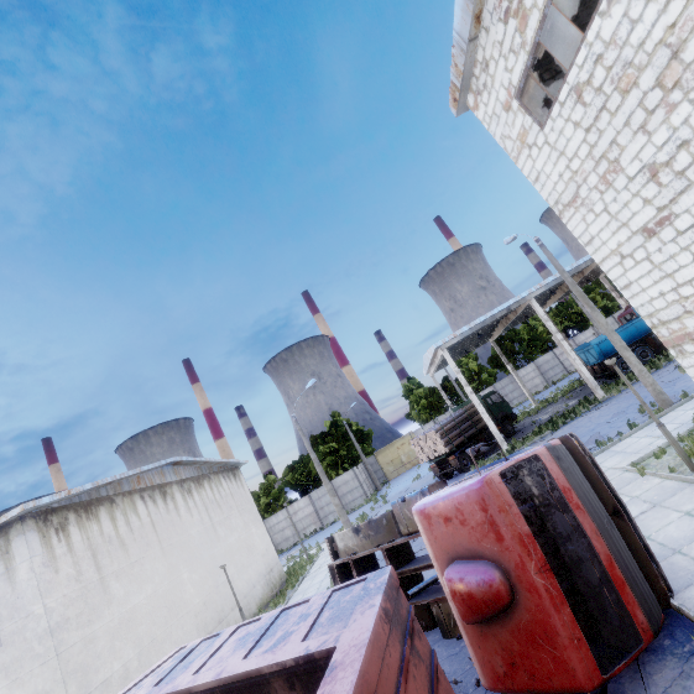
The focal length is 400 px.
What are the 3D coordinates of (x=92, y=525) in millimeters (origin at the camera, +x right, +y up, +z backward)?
(-9113, -6349, -14899)

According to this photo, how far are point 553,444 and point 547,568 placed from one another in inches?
79.2

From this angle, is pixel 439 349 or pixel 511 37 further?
pixel 439 349

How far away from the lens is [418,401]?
59.7 m

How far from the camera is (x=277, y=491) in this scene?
4642cm

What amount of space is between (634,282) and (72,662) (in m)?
17.7

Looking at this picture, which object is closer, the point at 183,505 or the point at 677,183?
the point at 677,183

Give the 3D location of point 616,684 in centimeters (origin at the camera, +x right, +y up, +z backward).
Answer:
(382, -474, -570)

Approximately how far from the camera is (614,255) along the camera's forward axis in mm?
8356

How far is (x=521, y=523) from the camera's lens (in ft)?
19.5

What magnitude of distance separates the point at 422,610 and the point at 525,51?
1279cm

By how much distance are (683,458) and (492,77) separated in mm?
10548

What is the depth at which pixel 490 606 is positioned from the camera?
5751mm

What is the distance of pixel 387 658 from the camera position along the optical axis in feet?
11.9

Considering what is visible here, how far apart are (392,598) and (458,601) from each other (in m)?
2.35

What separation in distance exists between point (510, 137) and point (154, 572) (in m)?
19.6

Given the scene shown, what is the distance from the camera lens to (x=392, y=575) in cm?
482

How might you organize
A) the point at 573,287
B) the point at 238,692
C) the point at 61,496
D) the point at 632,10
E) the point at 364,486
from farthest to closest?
1. the point at 364,486
2. the point at 573,287
3. the point at 61,496
4. the point at 238,692
5. the point at 632,10

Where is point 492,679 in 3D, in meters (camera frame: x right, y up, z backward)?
(2.18, -4.91, -6.05)

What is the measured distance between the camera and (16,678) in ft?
38.4

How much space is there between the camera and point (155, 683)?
6.14 metres

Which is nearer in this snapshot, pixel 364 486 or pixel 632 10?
pixel 632 10

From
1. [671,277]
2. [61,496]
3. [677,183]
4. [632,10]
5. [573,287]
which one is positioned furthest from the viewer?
[573,287]
